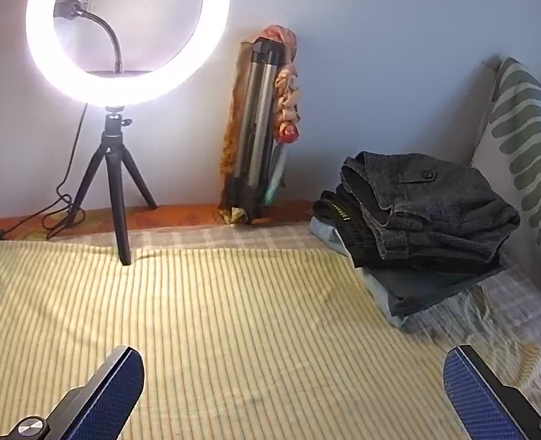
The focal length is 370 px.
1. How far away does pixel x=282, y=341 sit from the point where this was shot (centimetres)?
38.6 cm.
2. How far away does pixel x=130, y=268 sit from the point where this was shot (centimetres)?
45.8 cm.
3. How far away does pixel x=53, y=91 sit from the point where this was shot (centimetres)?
45.6 cm.
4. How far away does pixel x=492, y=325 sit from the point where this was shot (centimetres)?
43.9 cm.
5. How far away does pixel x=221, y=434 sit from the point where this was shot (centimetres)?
28.0 cm.
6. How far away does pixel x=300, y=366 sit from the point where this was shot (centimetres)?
35.8 cm.
